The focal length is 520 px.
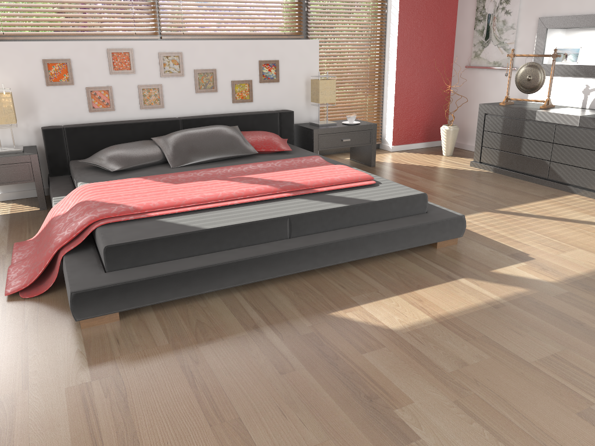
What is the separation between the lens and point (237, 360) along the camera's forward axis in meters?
2.00

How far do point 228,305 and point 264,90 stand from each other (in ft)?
9.62

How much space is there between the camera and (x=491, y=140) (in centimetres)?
483

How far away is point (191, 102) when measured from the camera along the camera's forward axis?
15.0ft

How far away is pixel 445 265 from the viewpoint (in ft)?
9.28

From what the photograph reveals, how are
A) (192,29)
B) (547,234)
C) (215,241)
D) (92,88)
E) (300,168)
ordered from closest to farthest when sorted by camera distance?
(215,241) → (547,234) → (300,168) → (92,88) → (192,29)

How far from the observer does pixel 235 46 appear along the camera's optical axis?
460cm

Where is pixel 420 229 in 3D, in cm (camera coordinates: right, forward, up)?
(70, 292, -3)

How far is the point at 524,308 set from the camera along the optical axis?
7.75 feet

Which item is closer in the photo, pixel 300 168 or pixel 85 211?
pixel 85 211

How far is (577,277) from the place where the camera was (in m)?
2.67

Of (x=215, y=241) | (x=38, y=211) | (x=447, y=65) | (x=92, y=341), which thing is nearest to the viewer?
(x=92, y=341)

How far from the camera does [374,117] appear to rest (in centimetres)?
589

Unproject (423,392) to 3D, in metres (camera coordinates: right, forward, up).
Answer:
(0.44, 1.80, -0.59)

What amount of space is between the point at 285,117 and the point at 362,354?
319 centimetres

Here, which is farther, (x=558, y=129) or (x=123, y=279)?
(x=558, y=129)

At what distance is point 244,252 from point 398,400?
109 cm

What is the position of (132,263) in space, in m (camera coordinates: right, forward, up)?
(-0.76, 2.38, -0.19)

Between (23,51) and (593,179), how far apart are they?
4.47 m

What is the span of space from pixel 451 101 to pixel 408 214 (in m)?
3.43

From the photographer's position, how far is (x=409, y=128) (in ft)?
19.2

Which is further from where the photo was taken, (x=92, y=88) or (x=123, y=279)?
(x=92, y=88)

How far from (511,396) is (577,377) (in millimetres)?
304
